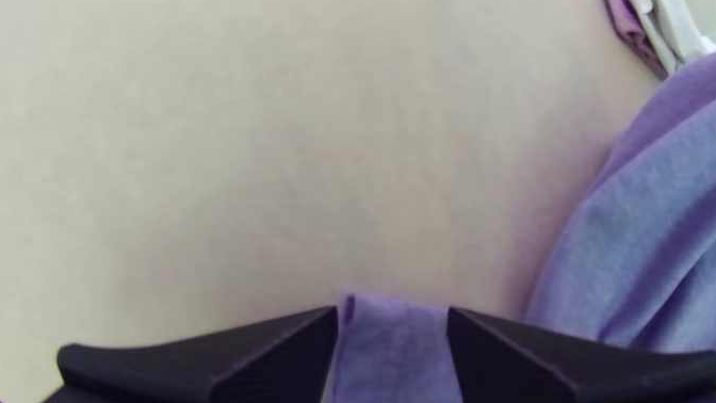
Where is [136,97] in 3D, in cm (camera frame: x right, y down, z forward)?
(-8.7, -4.1, 12.1)

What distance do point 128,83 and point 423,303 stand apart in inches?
5.71

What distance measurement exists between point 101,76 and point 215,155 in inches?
2.58

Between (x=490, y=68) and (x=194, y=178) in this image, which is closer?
(x=194, y=178)

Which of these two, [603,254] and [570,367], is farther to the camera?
[603,254]

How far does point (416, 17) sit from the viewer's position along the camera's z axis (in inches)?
6.94

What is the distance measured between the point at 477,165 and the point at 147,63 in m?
0.150

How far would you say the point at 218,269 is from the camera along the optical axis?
11.5 centimetres

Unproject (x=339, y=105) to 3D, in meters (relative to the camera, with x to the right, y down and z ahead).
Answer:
(-0.008, -0.039, 0.146)

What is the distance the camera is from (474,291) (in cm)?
14.1

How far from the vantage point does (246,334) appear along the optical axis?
0.239 feet

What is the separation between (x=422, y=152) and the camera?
0.152m

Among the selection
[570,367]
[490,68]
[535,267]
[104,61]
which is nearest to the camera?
[570,367]

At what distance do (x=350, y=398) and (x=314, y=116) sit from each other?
0.104 m

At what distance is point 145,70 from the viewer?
0.407 feet

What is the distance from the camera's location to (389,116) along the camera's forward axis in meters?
0.152

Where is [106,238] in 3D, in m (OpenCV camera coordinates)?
(-0.087, 0.011, 0.104)

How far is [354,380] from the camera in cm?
11.4

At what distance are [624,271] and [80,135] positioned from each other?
226 mm

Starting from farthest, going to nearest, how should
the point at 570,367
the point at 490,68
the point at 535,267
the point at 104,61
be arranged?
the point at 490,68 → the point at 535,267 → the point at 104,61 → the point at 570,367

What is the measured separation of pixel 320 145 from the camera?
0.138 m

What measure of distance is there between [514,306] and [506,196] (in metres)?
0.051
